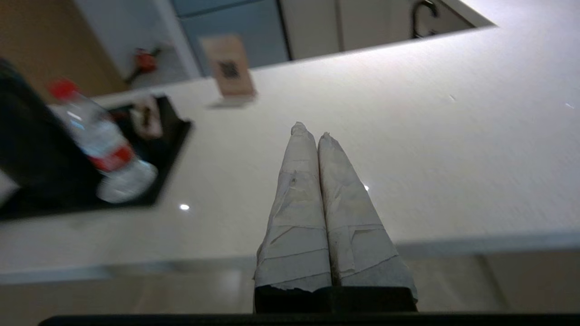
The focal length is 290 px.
(1) Give the depth of pixel <346, 30> relative to the camera. Tell me briefly.
Solution: 188.0 cm or so.
(2) In this picture, how far from the camera is pixel <199, 129>? Answer in a sentence.
Solution: The depth is 66.9 cm.
(3) Depth-wise, which is further back, pixel <255, 132> or pixel <223, 178>? Answer in a sentence.
Solution: The farther one is pixel <255, 132>.
(4) Pixel <192, 155>: more than 30 cm from the lens or not? True or false?
Solution: True.
(5) How far does the camera sit from pixel <532, 290>? Answer in a sentence.
Solution: It's about 84.4 cm away.
(6) If I'm looking through this camera, how far away is pixel <367, 144>? Tell me briefly.
Solution: Somewhere near 51.6 cm.
(7) What is the true 3D distance from pixel <192, 155> to pixel <255, 132>? Tell me briefly.
Solution: Around 13.8 cm, point to point.
(8) Based on this photo, what's the distance between pixel <367, 144> and pixel <223, 178>? Answer in a sentence.
Solution: I'd say 26.6 cm.
